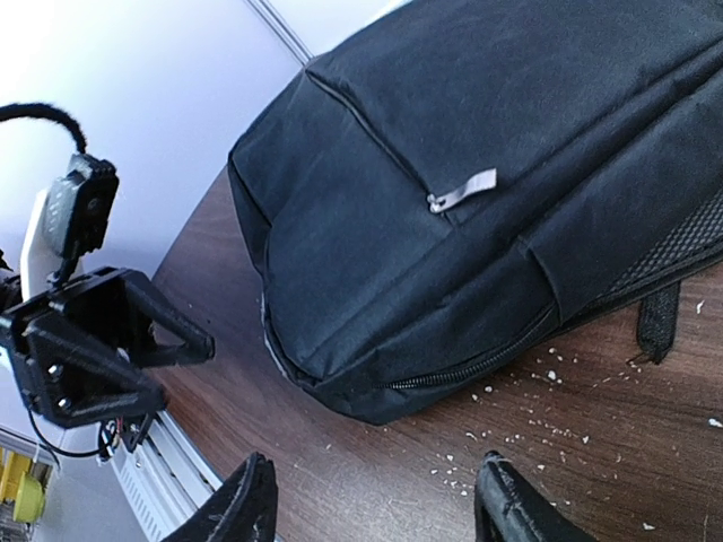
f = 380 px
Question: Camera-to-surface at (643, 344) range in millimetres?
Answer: About 178 mm

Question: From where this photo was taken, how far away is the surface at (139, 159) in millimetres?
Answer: About 596 mm

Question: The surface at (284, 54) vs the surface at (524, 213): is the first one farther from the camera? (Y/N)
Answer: Y

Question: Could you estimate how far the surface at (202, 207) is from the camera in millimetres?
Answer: About 628 mm

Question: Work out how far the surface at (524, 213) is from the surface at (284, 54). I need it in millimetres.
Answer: About 835 mm

